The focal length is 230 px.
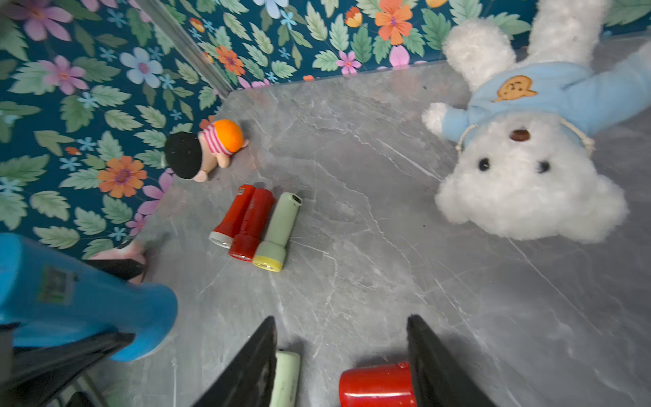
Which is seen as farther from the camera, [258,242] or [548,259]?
[258,242]

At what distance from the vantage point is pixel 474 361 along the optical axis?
0.230m

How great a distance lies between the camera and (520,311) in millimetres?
234

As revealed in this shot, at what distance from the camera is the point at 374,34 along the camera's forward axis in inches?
18.00

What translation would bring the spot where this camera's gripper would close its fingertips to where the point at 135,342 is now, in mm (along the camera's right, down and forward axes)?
(-125, 32, 46)

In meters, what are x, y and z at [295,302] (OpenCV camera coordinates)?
(-0.059, 0.143, 0.334)

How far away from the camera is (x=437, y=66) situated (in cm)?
43.8

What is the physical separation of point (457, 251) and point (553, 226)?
0.096 m

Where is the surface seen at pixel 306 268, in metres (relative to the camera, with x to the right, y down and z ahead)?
(-0.046, 0.102, 0.352)

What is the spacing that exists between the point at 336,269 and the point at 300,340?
3.92 inches

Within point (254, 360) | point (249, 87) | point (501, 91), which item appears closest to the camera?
point (254, 360)

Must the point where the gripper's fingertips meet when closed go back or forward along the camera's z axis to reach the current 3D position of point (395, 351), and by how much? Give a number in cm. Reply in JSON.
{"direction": "forward", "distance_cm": 16.5}

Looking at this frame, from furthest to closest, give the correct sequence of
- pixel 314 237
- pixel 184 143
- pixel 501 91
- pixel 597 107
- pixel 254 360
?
pixel 184 143, pixel 314 237, pixel 501 91, pixel 597 107, pixel 254 360

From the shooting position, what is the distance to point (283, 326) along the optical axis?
0.325 metres

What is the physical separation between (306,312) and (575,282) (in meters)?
0.304

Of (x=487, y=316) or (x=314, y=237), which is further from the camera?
(x=314, y=237)

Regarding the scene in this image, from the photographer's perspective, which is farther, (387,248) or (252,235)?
(252,235)

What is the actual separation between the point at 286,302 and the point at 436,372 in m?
0.307

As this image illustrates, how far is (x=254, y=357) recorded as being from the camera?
0.232 ft

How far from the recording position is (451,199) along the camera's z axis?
0.268 metres

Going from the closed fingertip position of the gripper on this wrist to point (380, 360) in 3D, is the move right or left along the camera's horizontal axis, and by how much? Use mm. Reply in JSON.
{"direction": "right", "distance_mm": 51}

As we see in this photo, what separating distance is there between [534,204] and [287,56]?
58.3 centimetres

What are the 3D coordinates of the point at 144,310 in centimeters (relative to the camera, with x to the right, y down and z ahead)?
(-12.0, 6.6, 14.3)

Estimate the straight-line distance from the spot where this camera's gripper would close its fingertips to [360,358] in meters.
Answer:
0.219

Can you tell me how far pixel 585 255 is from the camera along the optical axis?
234 millimetres

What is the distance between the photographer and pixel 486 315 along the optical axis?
0.243 metres

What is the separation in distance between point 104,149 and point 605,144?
3.045 ft
